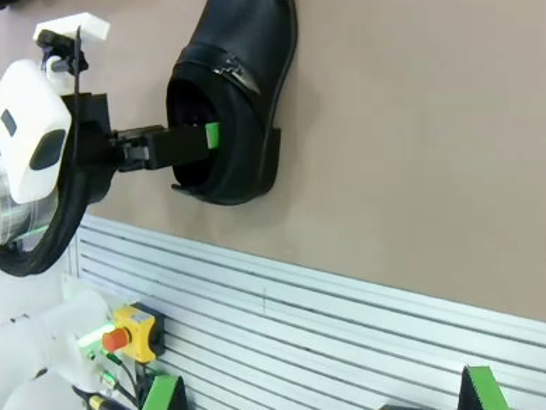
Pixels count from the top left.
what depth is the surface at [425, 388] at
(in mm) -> 584 millimeters
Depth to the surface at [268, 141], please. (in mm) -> 481 millimeters
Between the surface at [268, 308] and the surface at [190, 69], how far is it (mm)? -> 390 millimeters
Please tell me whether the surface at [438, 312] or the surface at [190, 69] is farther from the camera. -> the surface at [438, 312]
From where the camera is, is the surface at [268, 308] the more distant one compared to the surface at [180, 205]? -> yes
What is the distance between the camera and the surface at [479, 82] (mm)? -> 381 millimeters
